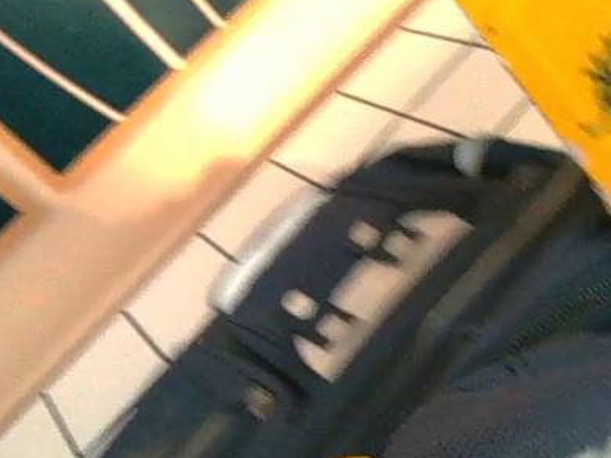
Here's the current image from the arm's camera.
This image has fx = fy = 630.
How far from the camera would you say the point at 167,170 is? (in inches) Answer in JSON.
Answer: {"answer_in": 24.1}
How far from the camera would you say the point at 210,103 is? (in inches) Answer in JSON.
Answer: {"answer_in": 24.1}
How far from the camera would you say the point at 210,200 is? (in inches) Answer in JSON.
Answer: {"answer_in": 25.1}
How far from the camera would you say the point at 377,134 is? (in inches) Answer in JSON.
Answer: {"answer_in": 22.6}
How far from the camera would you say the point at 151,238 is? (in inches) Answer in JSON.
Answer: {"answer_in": 24.6}
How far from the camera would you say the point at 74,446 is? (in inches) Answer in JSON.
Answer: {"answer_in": 20.2}
